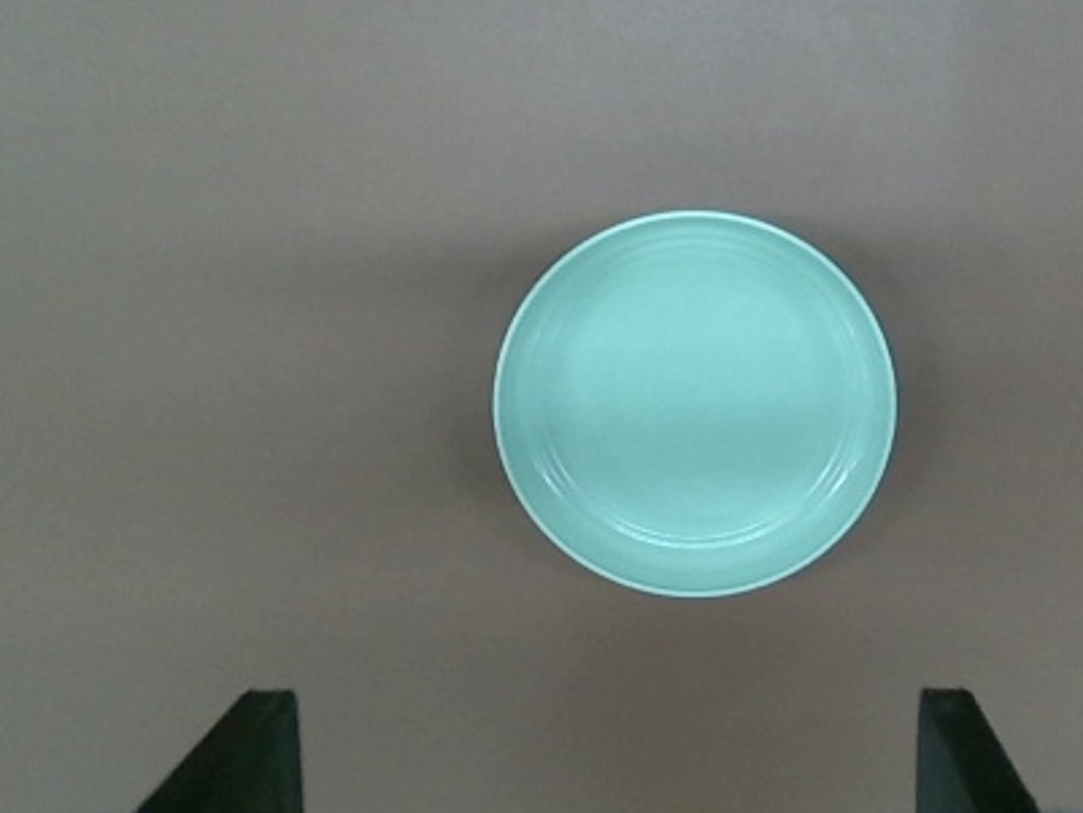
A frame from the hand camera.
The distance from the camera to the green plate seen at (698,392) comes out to 53.5 cm.
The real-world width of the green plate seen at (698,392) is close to 19.7 cm.
